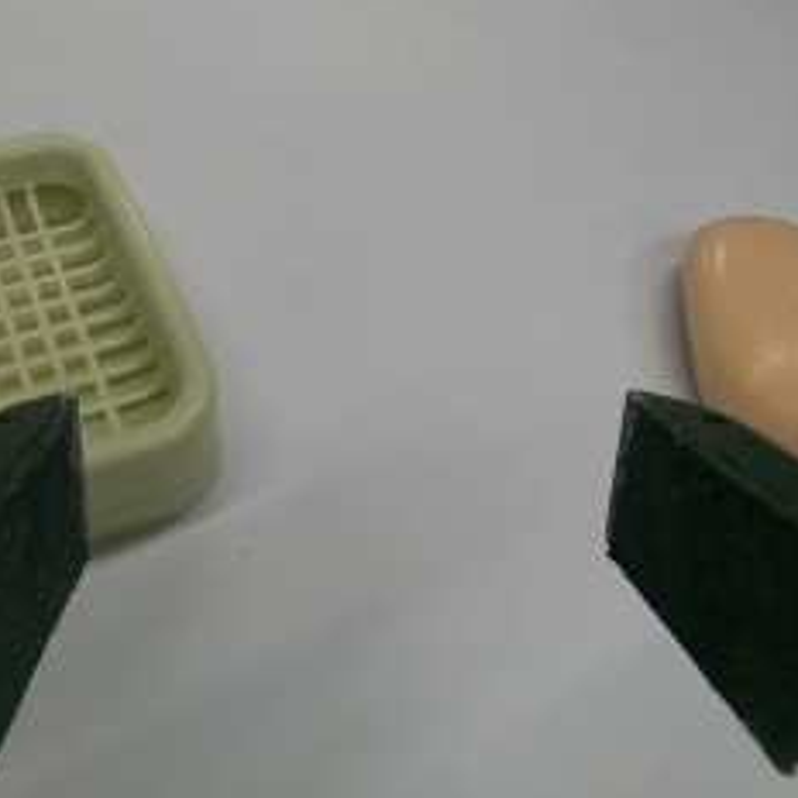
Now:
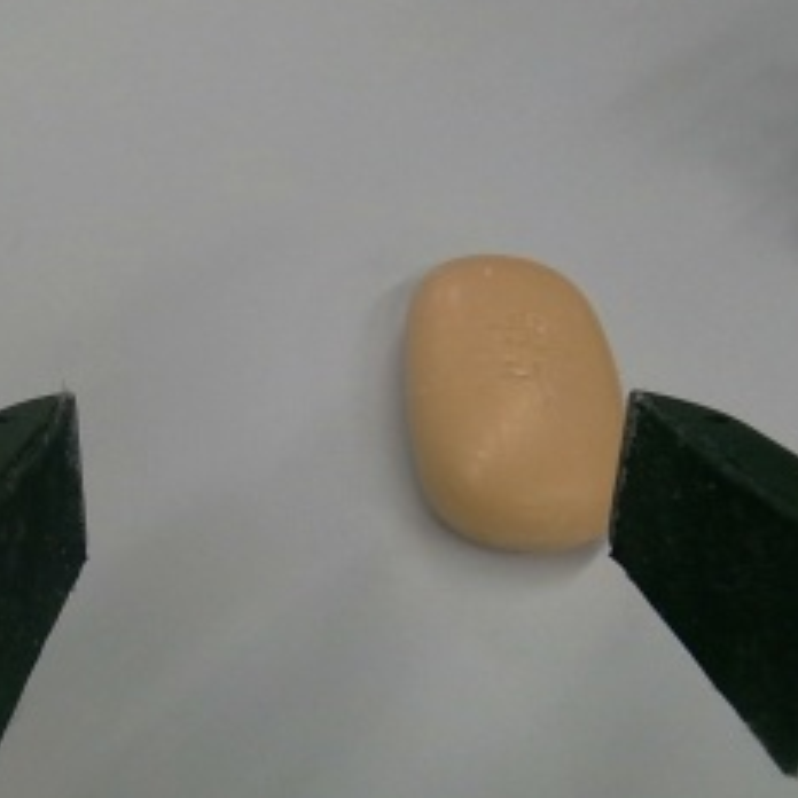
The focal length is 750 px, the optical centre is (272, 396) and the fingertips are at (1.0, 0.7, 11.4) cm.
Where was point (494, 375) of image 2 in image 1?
[780, 302]
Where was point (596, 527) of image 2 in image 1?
out of view
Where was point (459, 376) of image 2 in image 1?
[745, 300]
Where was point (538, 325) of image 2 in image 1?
out of view
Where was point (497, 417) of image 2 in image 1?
[785, 333]
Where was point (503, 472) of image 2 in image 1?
[788, 378]
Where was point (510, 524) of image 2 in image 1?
[792, 424]
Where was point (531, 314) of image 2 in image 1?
out of view
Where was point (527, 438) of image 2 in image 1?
out of view
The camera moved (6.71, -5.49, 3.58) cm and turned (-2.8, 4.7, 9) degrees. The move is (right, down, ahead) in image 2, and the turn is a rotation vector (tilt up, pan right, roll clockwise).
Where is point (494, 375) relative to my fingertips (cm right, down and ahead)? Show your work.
Same point in image 1: (780, 302)
Lens distortion: small
Corrected for the turn = (780, 302) rotated by (2.8, -4.7, -9) degrees = (677, 199)
Parallax in x = 677 - 494 = 183 px
Pixels from centre = 677 - 272 = 405 px
Depth = (focal length * move right - pixels from centre * move ahead) / parallax = (750 * 6.71 - 405 * 3.58) / 183 = (5032.5 - 1449.9) / 183 = 3582.6 / 183 = 19.6 cm
Right of the camera = (x - centre x) * depth / focal length = (494 - 272) * 19.6 / 750 = 5.8 cm
Down from the camera = (y - centre y) * depth / focal length = (375 - 396) * 19.6 / 750 = -0.5 cm
Offset = (right, down, depth) - fingertips = (5.8, -0.5, 19.6) - (1.0, 0.7, 11.4) = (4.8, -1.2, 8.2) cm
Between the fingers? no
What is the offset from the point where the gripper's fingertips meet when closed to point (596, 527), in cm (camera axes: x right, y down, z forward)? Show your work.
Same point in image 1: out of view, so can't triangulate
Depth ~ 18.0 cm
Right of the camera = (x - centre x) * depth / focal length = (596 - 272) * 18.0 / 750 = 7.8 cm
Down from the camera = (y - centre y) * depth / focal length = (527 - 396) * 18.0 / 750 = 3.1 cm
Offset = (right, down, depth) - fingertips = (7.8, 3.1, 18.0) - (1.0, 0.7, 11.4) = (6.8, 2.4, 6.6) cm
Between the fingers? no
